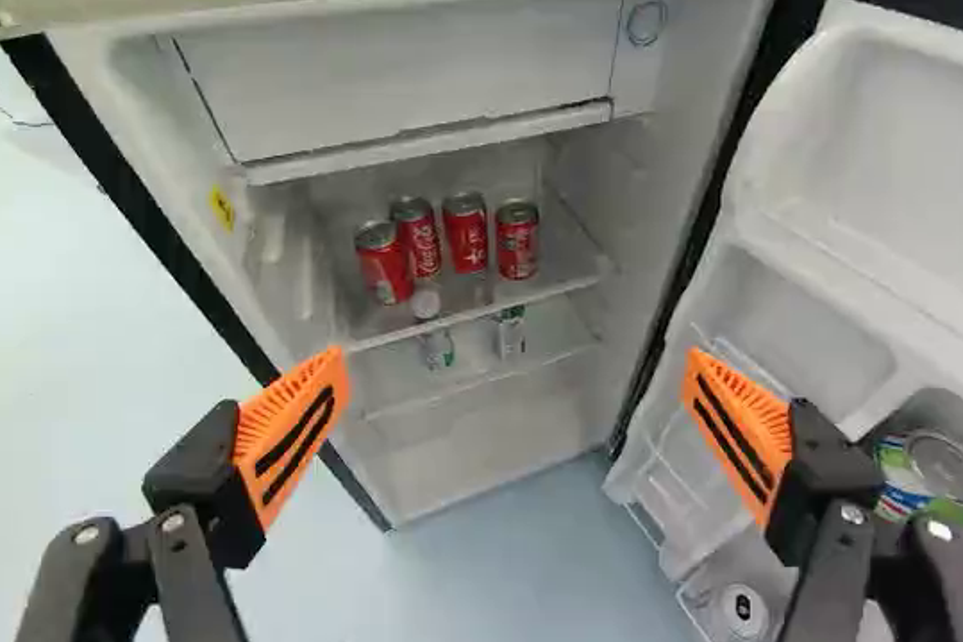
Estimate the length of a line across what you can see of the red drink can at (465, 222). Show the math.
Actual size ≈ 11.1 cm
Opposite edges: (465, 192), (465, 272)
Apparent size = 272 − 192 = 80 px
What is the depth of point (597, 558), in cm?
69.0
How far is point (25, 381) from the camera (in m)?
0.921
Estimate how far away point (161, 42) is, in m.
0.261
